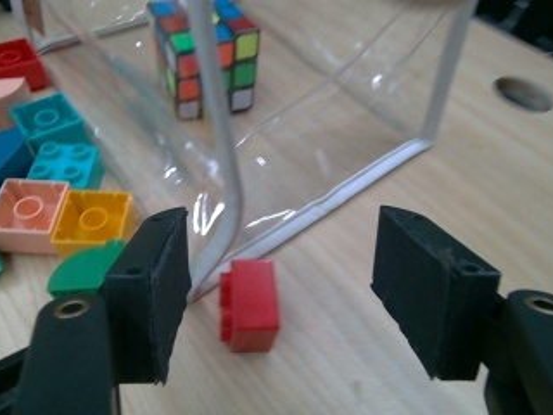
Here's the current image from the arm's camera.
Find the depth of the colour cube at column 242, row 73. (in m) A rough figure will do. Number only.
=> 0.25
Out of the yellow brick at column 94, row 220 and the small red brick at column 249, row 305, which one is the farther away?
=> yellow brick
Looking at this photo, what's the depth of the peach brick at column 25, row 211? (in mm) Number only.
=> 187
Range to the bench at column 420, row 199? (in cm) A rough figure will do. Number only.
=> 24
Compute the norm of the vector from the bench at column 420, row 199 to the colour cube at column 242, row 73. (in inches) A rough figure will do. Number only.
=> 6
